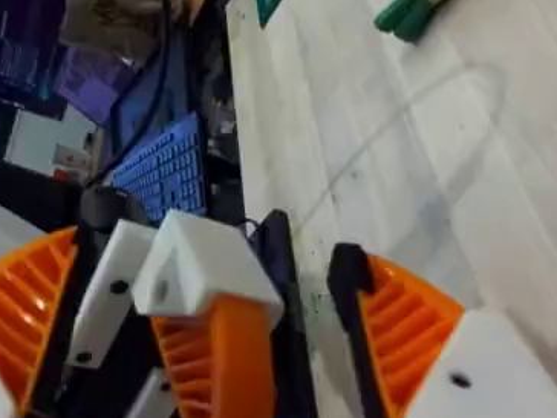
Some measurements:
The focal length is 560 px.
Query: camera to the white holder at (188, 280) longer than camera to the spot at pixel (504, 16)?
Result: no
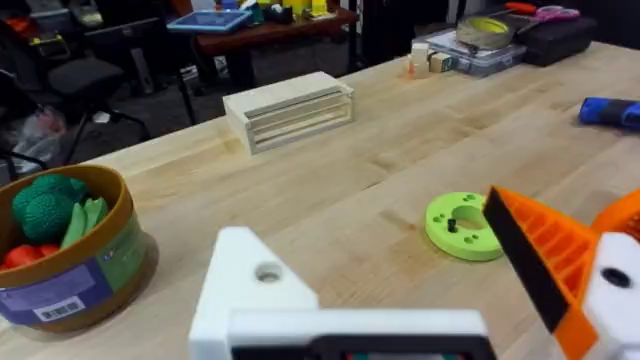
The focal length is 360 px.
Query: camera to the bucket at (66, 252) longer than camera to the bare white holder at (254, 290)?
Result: yes
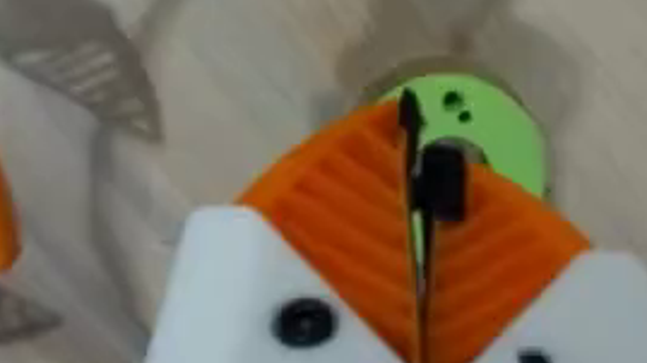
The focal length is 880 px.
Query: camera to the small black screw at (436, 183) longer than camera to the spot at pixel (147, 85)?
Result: no
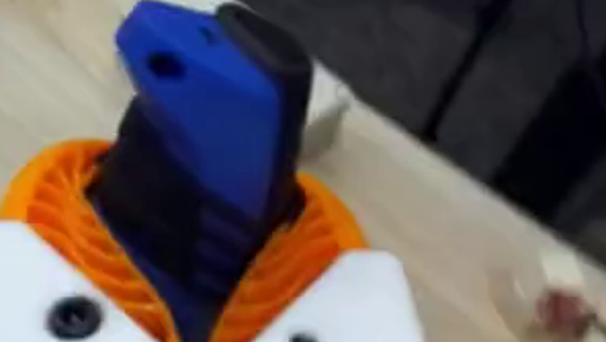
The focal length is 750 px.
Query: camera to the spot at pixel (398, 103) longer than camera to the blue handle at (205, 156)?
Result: yes
